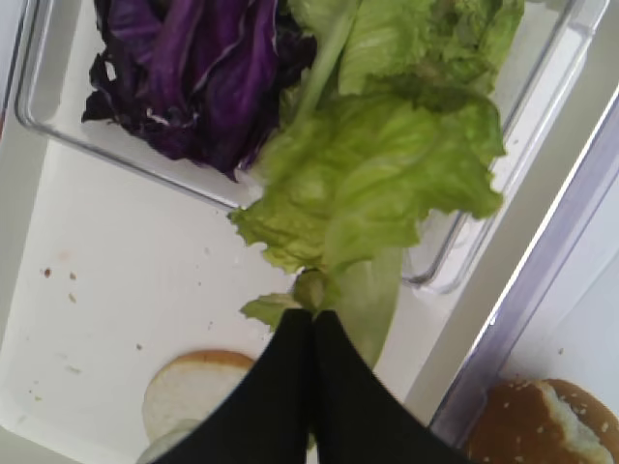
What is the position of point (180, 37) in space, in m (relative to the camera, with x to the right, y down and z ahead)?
(-0.053, -0.072, 0.190)

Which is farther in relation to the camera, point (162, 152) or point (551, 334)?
point (551, 334)

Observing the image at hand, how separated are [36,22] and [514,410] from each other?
28.7cm

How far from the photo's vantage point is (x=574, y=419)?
0.642 feet

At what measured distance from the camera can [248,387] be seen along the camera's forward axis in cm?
8.0

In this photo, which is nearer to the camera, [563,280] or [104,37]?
[104,37]

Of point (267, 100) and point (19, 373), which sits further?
point (19, 373)

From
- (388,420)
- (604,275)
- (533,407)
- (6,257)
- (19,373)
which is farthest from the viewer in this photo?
(19,373)

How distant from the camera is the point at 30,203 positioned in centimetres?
26.2

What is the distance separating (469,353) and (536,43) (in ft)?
0.51

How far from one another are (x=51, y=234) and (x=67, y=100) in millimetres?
76

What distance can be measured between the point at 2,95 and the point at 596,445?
0.31 m

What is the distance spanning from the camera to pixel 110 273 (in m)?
0.27

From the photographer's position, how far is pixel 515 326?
0.25 metres

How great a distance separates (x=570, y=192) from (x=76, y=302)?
0.889 ft

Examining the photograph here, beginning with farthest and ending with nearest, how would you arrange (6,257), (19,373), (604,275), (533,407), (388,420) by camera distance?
(19,373) → (6,257) → (604,275) → (533,407) → (388,420)

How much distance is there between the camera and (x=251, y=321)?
265 mm

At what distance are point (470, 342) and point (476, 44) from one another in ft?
0.50

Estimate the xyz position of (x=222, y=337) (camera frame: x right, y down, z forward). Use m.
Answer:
(-0.051, 0.069, 0.270)

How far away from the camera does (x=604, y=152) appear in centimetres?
22.2

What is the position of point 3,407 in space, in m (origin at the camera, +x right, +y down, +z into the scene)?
(-0.197, 0.121, 0.302)

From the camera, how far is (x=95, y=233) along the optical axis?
26.3cm

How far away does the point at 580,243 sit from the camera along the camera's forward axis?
0.766ft
